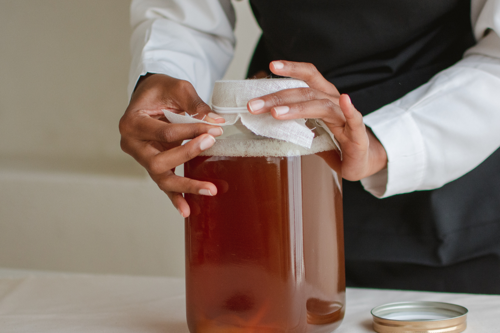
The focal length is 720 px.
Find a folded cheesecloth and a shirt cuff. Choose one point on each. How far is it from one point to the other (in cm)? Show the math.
Folded cheesecloth: at (261, 123), depth ≈ 59.8 cm
Shirt cuff: at (397, 152), depth ≈ 78.9 cm
Offset in the image plane ≈ 15.3 cm
Depth offset = 78.9 - 59.8 = 19.1 cm
Distance = √(offset in the image plane² + depth offset²) = √(15.3² + 19.1²) = 24.5 cm
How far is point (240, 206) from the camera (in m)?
0.605
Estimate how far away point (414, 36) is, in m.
0.892
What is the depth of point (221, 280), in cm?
61.9
